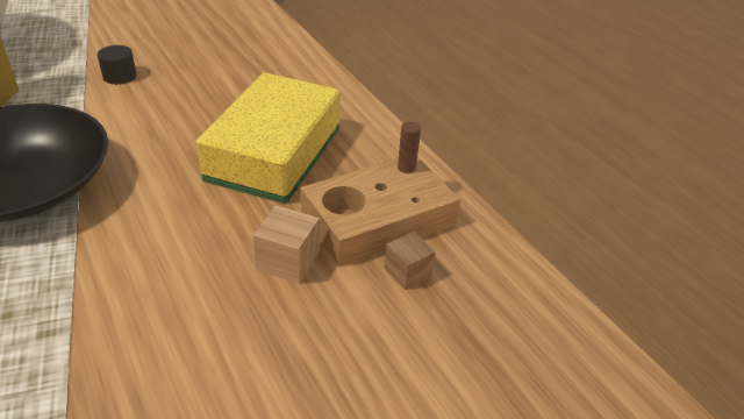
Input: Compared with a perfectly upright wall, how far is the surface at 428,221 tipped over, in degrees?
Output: 0 degrees
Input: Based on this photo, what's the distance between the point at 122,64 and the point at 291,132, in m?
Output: 0.208 m
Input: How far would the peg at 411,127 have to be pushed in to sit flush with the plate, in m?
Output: 0.036 m
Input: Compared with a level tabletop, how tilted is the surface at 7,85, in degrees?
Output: 90 degrees
